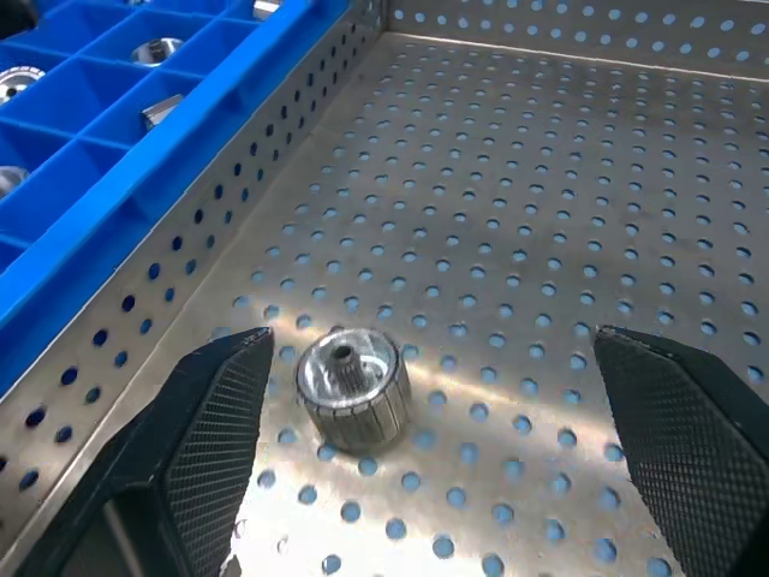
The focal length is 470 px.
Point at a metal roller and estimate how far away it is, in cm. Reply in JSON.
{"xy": [353, 387], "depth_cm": 16.1}
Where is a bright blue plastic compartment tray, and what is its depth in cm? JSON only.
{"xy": [105, 179], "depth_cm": 17.1}
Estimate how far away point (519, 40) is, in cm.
33.8
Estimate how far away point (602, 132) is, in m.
0.28
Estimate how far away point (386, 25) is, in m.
0.36
